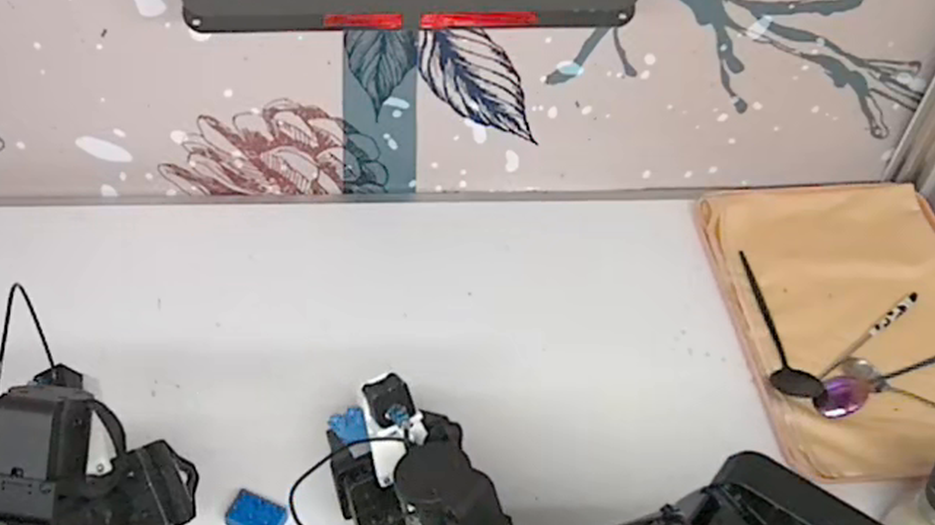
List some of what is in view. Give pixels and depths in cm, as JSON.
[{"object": "yellow cloth mat", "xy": [884, 344], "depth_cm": 109.3}, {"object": "black spoon", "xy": [797, 381], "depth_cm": 106.0}, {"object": "spoon with patterned handle", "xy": [893, 317], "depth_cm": 110.5}, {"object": "silver spoon", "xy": [868, 371], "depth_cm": 105.4}, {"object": "purple spoon", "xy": [840, 398], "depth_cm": 104.8}]
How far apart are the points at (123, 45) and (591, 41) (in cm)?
50.4
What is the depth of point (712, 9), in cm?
112.5
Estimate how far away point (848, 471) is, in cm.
100.0
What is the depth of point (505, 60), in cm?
116.9
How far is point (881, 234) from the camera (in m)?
1.183
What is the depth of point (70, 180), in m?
1.258
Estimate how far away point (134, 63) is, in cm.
115.3
